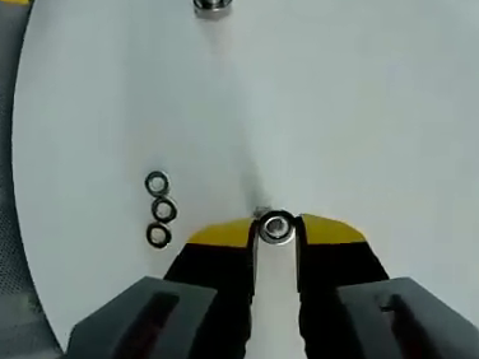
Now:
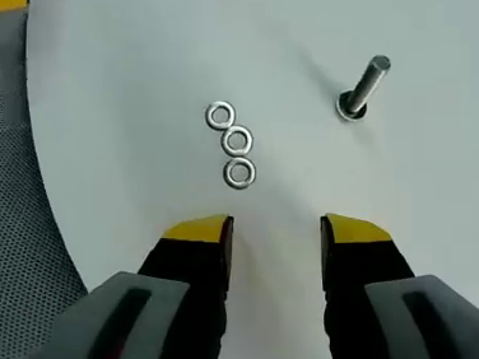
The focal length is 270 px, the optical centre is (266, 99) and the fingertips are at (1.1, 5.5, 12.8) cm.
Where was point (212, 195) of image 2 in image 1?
[134, 243]
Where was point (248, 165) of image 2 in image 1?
[168, 231]
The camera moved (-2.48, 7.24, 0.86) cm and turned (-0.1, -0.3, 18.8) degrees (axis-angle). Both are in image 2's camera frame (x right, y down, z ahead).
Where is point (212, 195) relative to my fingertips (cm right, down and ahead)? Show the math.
Match in image 1: (134, 243)
Lens distortion: too large to triangulate
Depth by eye: about 15.2 cm
Right of the camera: about -3.3 cm
Down from the camera: about 5.8 cm
From the fingertips = (right, down, depth) - fingertips = (-3.3, 5.8, 15.2) - (1.1, 5.5, 12.8) = (-4.4, 0.3, 2.4) cm
Between the fingers? no
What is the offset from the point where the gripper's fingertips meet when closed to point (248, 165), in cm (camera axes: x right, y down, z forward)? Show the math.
Match in image 1: (168, 231)
Lens distortion: too large to triangulate
Depth by eye: about 15.9 cm
Right of the camera = (x - centre x) * depth / focal length = (248 - 266) * 15.9 / 270 = -1.1 cm
Down from the camera = (y - centre y) * depth / focal length = (165 - 99) * 15.9 / 270 = 3.9 cm
From the fingertips = (right, down, depth) - fingertips = (-1.1, 3.9, 15.9) - (1.1, 5.5, 12.8) = (-2.2, -1.6, 3.1) cm
Between the fingers? no
